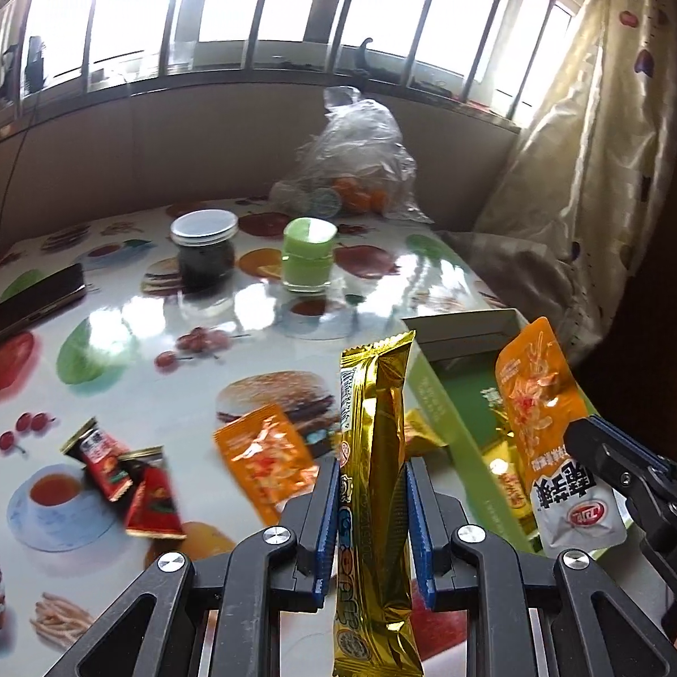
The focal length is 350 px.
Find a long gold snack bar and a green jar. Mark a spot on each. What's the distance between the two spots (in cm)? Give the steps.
Long gold snack bar: at (376, 476), depth ≈ 10.9 cm
Green jar: at (309, 255), depth ≈ 31.4 cm
Offset across the image ≈ 16.1 cm
Depth offset = 31.4 − 10.9 = 20.5 cm
Straight-line distance = √(offset across the image² + depth offset²) = √(16.1² + 20.5²) = 26.1 cm
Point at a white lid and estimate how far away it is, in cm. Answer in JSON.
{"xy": [204, 225], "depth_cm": 29.8}
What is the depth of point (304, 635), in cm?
15.7
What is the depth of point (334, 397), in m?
0.27
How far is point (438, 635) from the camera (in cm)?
16.9
